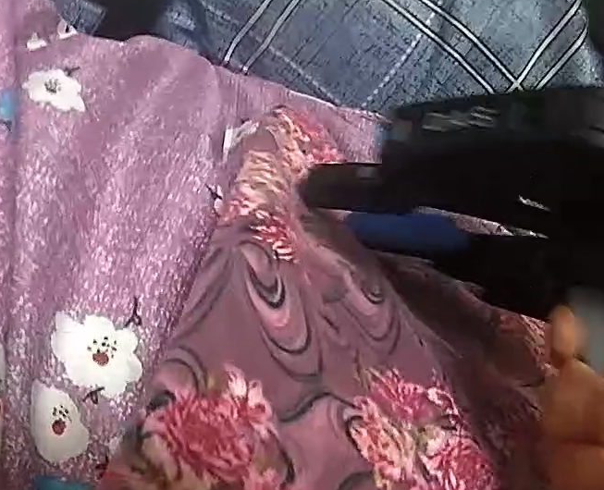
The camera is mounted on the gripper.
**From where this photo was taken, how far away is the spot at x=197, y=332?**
~13.1cm.

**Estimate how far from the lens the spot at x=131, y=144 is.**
~19.6cm.

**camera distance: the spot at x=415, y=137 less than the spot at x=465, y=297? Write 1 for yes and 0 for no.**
1

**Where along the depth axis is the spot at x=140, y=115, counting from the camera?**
~21.4cm.

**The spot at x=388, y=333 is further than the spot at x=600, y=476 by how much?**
~7.1cm.

